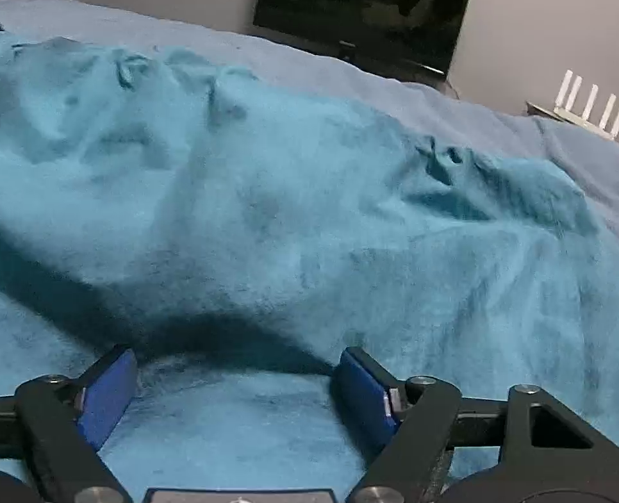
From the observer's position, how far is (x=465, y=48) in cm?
168.0

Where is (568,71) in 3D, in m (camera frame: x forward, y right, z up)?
(1.581, 1.037, 0.680)

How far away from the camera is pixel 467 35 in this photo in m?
1.66

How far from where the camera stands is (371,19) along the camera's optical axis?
1.62 metres

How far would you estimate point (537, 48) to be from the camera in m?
1.59

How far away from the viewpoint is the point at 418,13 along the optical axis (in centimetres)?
156.4

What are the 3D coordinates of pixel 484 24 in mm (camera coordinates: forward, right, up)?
(1620, 703, 858)

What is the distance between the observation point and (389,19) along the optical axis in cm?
160.3

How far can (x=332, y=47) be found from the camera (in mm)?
1729

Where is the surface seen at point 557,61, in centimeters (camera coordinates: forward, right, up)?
(158.0, 99.0, 71.5)

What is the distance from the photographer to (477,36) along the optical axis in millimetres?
1646

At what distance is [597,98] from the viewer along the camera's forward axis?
157.7 cm

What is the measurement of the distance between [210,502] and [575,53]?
199.1 centimetres
